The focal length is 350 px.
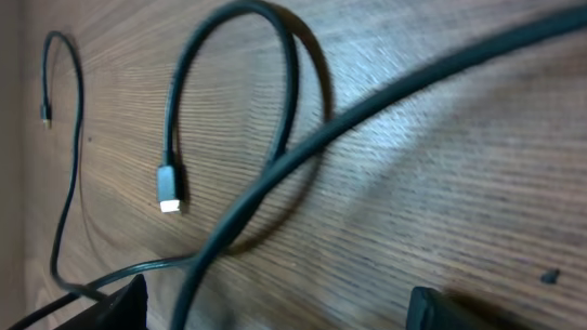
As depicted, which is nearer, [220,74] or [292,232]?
[292,232]

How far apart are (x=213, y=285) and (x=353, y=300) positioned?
0.09 metres

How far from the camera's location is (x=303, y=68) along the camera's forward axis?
0.13 meters

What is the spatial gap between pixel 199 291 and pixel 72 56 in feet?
0.95

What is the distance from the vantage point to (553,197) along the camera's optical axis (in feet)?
0.26

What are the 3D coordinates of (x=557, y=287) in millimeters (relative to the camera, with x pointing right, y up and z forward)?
(60, -28, 80)

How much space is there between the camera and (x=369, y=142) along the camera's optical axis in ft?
0.37

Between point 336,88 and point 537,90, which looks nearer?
point 537,90

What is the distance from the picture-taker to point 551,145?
0.264 feet

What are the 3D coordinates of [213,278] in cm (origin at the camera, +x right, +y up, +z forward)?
(-4.1, -5.8, 17.7)

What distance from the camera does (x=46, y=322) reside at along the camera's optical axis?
487mm

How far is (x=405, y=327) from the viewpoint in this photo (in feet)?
0.34

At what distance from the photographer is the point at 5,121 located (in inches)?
22.67

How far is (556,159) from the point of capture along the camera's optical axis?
80 millimetres

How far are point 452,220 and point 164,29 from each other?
19.2 centimetres

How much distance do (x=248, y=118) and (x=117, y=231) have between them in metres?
0.18

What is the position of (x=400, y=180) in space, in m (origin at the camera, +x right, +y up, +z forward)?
(0.032, -0.005, 0.106)

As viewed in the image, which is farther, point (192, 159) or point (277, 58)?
point (192, 159)

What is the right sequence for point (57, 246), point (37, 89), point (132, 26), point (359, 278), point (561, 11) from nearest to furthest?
point (561, 11), point (359, 278), point (132, 26), point (57, 246), point (37, 89)

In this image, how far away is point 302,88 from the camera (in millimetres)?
133

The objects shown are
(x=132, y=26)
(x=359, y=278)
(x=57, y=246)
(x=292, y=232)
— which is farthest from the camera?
(x=57, y=246)

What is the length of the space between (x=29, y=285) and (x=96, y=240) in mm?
410

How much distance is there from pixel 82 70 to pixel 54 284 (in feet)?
0.93
